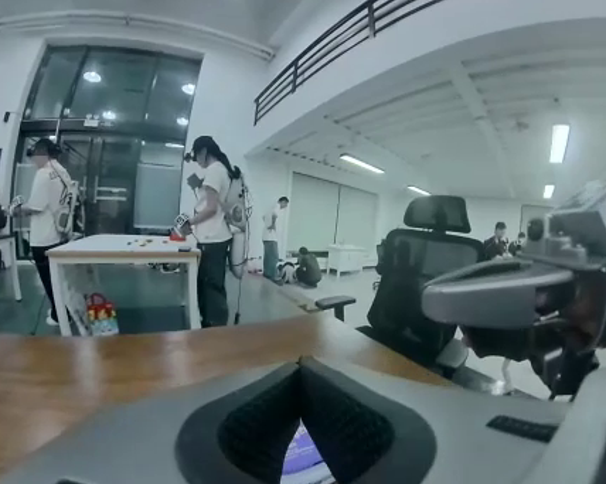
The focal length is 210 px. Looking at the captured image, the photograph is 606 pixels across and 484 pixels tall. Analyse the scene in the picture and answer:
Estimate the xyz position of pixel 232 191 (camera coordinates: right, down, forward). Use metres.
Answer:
(-0.524, -0.383, 1.547)

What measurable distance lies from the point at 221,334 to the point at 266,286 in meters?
3.10

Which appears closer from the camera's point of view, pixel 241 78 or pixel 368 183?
pixel 241 78

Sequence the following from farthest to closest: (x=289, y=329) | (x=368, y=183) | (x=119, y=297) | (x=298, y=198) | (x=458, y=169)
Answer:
(x=368, y=183) → (x=298, y=198) → (x=458, y=169) → (x=119, y=297) → (x=289, y=329)

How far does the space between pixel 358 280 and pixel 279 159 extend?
3473mm

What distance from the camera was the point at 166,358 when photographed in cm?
31.6

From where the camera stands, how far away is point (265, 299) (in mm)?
2867

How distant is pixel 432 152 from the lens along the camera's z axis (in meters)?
3.42

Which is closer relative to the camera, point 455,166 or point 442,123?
point 442,123

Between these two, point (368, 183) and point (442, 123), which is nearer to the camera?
point (442, 123)

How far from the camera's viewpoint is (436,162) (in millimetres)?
3799

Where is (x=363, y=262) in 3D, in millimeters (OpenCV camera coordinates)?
(1767, 592, 6116)

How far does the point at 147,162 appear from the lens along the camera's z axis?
11.355 ft

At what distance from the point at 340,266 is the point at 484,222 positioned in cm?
384.6

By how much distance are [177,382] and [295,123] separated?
315.0cm

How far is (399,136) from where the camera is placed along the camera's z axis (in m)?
3.18

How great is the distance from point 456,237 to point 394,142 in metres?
3.20

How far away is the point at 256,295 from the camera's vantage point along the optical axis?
296.7 cm

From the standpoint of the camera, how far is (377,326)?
3.637ft

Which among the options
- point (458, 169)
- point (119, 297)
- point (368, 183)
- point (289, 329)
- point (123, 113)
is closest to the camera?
point (289, 329)

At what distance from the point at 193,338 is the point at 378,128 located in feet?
11.84

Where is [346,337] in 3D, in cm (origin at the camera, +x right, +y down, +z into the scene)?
(10.8, 23.5, 49.0)

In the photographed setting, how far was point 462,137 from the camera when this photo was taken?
265.1 cm
